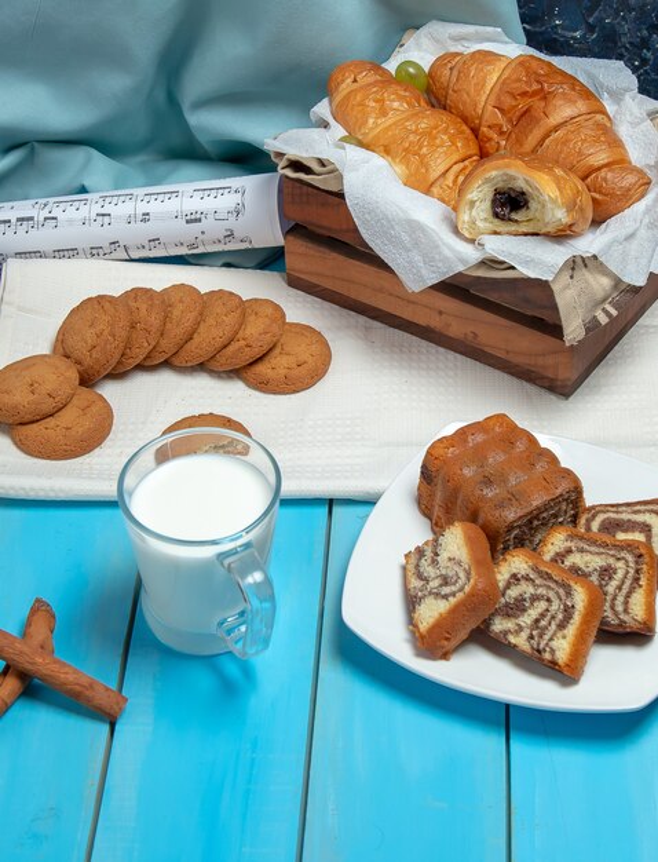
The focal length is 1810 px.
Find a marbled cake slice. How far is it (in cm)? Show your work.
Pixel: (545, 612)
Opposite edges: (500, 561), (587, 658)
Size in the image = sqrt((587 - 500)^2 + (658 - 561)^2) = 130 px
Real size: about 6.6 cm
Distance from the camera = focal length * real size / size in the image = 1810 * 6.6 / 130 = 91.9 cm
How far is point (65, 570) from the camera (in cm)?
100.9
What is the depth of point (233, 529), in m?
0.903
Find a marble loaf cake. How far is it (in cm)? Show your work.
Pixel: (497, 484)
Opposite edges: (421, 464), (582, 507)
Size in the image = sqrt((582 - 421)^2 + (507 - 464)^2) = 167 px
Real size: about 8.9 cm
Distance from the camera = focal length * real size / size in the image = 1810 * 8.9 / 167 = 96.5 cm
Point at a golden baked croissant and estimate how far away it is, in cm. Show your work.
Pixel: (538, 120)
Opposite edges: (439, 57), (646, 189)
Size in the image = sqrt((646 - 439)^2 + (189 - 57)^2) = 246 px
Real size: about 14.9 cm
Distance from the camera = focal length * real size / size in the image = 1810 * 14.9 / 246 = 109.6 cm
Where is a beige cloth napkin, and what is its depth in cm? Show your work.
Pixel: (567, 287)
Opposite edges: (273, 154), (614, 311)
Size in the image = sqrt((614 - 273)^2 + (311 - 154)^2) = 375 px
Real size: about 21.8 cm
Distance from the camera = focal length * real size / size in the image = 1810 * 21.8 / 375 = 105.2 cm
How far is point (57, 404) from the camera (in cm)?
106.4
